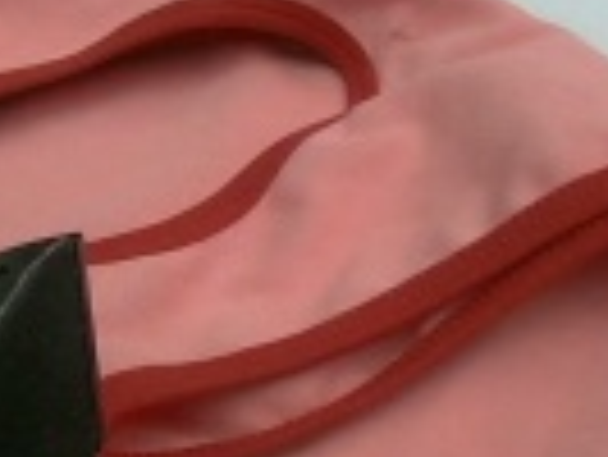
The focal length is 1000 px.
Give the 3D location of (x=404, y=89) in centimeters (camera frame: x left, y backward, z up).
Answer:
(-2.4, -23.7, 3.3)

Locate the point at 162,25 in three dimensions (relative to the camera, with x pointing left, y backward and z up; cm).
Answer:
(3.8, -27.6, 5.5)

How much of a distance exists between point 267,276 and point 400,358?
41 mm

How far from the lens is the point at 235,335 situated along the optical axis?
0.650 feet

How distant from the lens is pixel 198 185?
248 millimetres

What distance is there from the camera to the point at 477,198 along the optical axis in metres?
0.202

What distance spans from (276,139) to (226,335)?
0.074 metres

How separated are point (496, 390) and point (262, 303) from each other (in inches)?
2.06

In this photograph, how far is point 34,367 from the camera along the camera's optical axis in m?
0.089

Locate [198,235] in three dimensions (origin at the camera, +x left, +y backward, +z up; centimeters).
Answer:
(2.3, -22.6, -0.2)

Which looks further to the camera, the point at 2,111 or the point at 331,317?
the point at 2,111

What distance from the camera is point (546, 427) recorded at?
17.0 centimetres

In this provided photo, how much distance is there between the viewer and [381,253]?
0.207m

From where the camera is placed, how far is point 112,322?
20.9cm

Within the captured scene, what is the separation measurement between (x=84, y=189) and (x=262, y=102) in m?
0.054

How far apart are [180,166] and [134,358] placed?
70 millimetres

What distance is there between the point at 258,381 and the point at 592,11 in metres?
0.165

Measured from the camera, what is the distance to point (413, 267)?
195mm

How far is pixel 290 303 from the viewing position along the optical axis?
0.203 m
